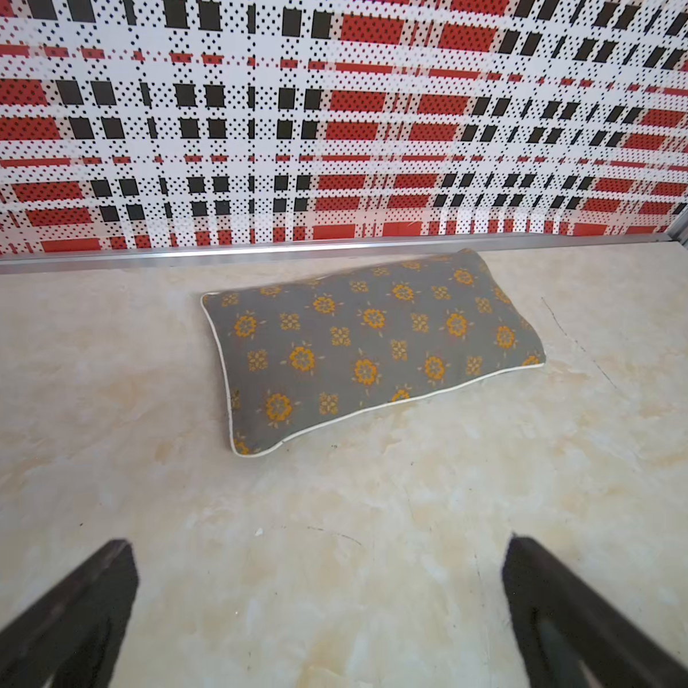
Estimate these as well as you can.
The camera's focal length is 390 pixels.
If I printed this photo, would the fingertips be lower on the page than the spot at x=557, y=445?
yes
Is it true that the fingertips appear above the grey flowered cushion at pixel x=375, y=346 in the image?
no
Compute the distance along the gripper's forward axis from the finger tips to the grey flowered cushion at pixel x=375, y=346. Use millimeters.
278 mm
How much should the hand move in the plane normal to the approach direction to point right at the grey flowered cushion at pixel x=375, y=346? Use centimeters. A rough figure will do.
right by 6 cm / down by 9 cm
